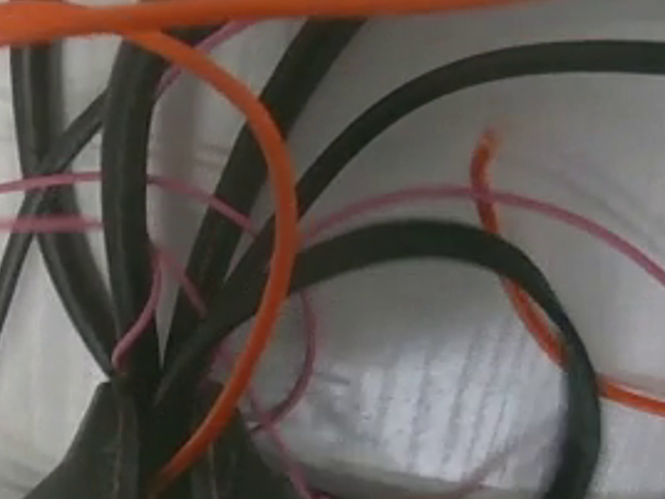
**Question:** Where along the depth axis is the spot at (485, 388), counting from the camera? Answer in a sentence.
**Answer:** I'd say 137 mm.

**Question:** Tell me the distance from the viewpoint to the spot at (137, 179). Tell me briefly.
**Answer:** Approximately 125 mm.

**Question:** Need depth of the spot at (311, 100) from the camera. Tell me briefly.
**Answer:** 120 mm, roughly.

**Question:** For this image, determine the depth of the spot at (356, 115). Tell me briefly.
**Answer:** Somewhere near 120 mm.

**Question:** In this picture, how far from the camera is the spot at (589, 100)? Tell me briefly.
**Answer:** 114 mm or so.

